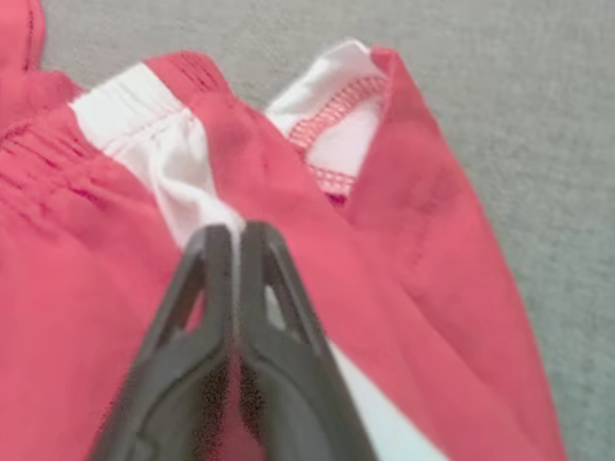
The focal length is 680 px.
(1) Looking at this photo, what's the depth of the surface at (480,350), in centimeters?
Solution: 13
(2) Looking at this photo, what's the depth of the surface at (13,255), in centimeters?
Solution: 11
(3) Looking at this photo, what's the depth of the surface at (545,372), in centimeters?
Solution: 14
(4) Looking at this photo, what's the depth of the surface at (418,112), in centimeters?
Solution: 16
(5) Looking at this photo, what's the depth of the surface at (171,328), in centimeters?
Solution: 8
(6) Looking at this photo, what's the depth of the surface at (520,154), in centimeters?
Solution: 17
